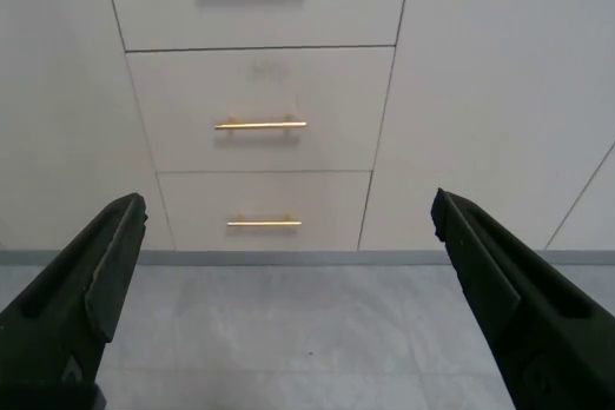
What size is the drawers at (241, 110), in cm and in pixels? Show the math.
Real size ≈ 40.8 cm
Edge pixels: (143, 110), (381, 110)
Apparent size = 381 − 143 = 238 px
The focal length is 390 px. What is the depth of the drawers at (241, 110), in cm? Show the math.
Distance from the camera = focal length × real size / apparent size = 390 × 40.8 / 238 = 66.9 cm
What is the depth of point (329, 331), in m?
0.80
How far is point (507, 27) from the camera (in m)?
0.56
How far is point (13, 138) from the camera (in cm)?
69.6
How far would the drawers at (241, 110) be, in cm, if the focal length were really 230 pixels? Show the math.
Distance from the camera = focal length × real size / apparent size = 230 × 40.8 / 238 = 39.4 cm
